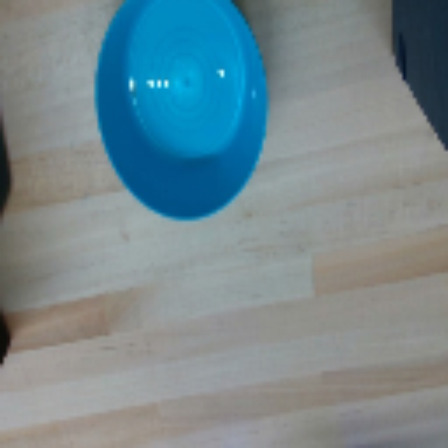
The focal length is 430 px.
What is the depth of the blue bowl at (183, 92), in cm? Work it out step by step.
Real span ~ 12.8 cm
Opposite edges: (99, 110), (264, 110)
Apparent span = 264 - 99 = 165 px
Depth = focal length * real span / apparent span = 430 * 12.8 / 165 = 33.4 cm
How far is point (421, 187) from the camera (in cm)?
37.4
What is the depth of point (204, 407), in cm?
45.6
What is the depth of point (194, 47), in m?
0.34
